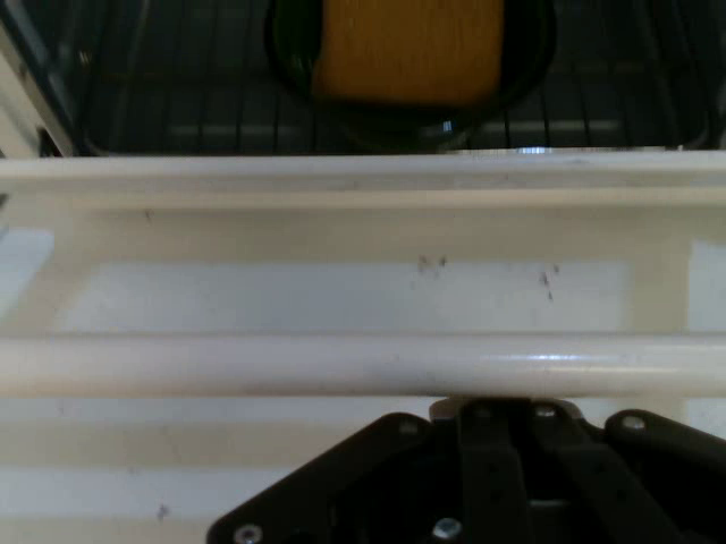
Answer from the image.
The picture puts pixel x=207, y=292 at a depth of 416 millimetres.
The estimated depth of pixel x=644, y=255 from the camera is 418 millimetres.
Looking through the camera, pixel x=230, y=303 is about 412 millimetres away.
